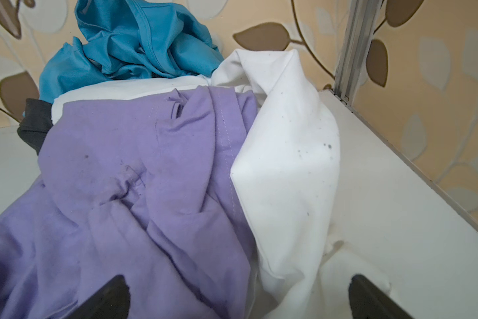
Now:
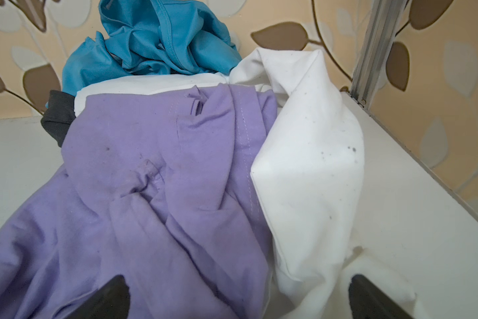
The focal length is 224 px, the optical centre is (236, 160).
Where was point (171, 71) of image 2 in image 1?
[152, 74]
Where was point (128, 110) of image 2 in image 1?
[107, 116]
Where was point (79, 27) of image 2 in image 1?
[56, 32]
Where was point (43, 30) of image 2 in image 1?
[18, 36]
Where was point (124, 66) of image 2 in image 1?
[104, 71]
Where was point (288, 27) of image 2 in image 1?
[269, 28]
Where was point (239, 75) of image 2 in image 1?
[220, 77]
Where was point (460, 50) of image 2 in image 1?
[433, 46]
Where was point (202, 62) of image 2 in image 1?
[183, 65]
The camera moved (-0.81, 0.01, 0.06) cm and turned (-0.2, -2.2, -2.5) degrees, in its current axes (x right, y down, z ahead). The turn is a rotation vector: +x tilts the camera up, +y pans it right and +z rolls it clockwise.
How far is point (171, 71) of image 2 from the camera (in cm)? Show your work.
Match in image 1: (152, 74)
Lens distortion: small, but non-square pixels can throw off triangulation
Depth by eye ≈ 30.9 cm
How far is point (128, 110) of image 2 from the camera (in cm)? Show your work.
Match in image 1: (107, 116)
Lens distortion: small
Corrected for the turn = (107, 116) rotated by (0.2, 2.2, 2.5) degrees = (120, 111)
Shift in x = 120 - 128 = -8 px, too small to triangulate
Depth by eye ≈ 21.0 cm
